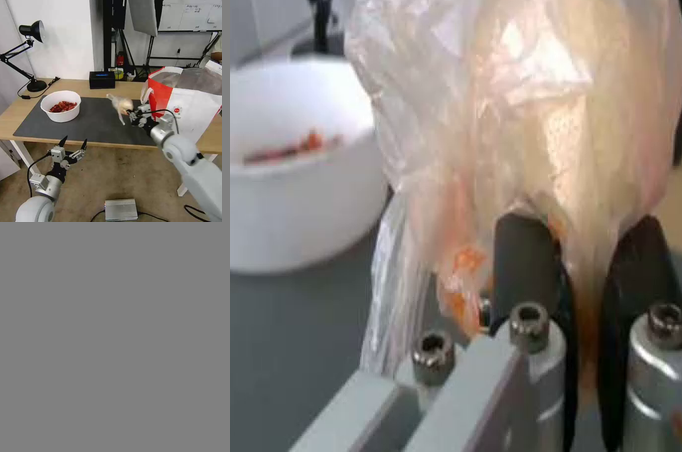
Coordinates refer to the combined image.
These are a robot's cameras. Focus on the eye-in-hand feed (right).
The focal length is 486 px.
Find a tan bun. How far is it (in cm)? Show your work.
Location: (525, 67)
Edge pixels: (475, 163), (642, 159)
Size in pixels = sqrt((642 - 475)**2 + (163 - 159)**2) = 167 px
True size ~ 4.1 cm
Depth = focal length * true size / size in pixels = 486 * 4.1 / 167 = 11.9 cm
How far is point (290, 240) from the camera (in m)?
0.41
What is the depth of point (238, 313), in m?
0.41
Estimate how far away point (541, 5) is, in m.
0.11
